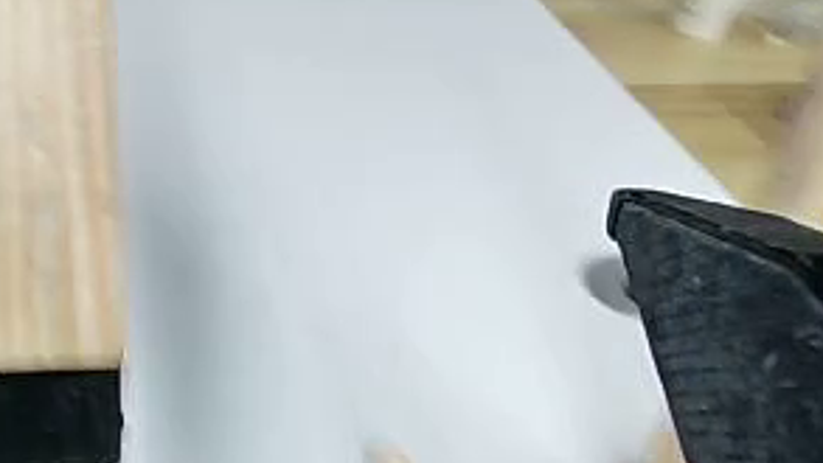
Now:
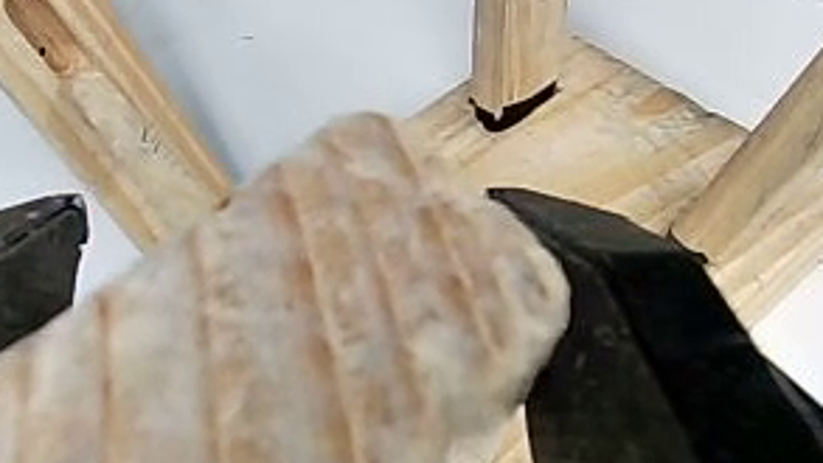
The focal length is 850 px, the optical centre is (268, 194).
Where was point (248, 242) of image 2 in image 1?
moved
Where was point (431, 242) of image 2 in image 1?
moved
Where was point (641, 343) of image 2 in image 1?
on the gripper
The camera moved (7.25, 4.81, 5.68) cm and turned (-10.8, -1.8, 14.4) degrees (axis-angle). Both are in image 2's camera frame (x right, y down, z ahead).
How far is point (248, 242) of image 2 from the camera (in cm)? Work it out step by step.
Same point in image 1: it moved, so can't triangulate
Estimated depth ≈ 7.6 cm
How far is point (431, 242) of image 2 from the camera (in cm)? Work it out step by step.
Same point in image 1: it moved, so can't triangulate
Estimated depth ≈ 7.4 cm
